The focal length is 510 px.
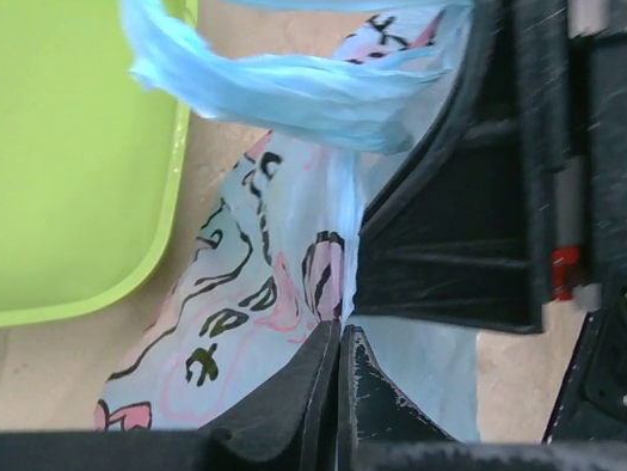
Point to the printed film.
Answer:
(213,307)

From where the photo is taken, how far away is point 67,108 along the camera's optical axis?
433 millimetres

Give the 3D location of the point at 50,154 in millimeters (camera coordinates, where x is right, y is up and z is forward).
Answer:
(-199, 61, 416)

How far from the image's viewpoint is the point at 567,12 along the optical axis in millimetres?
114

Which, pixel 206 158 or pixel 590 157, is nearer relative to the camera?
pixel 590 157

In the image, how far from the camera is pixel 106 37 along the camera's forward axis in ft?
1.51

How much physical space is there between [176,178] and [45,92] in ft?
0.58

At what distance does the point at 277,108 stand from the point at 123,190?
0.30 meters

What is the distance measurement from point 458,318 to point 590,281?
0.138 feet

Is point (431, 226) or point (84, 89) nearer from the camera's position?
point (431, 226)

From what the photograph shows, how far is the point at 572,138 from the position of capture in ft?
0.42

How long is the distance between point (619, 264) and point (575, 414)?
0.31 metres

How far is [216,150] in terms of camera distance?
438 mm

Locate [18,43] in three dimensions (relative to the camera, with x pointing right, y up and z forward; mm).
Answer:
(-239, 156, 448)

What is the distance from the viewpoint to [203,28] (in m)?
0.48

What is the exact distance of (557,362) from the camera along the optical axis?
0.41 metres

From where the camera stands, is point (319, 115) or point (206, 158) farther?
point (206, 158)

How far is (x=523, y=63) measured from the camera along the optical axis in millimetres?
120
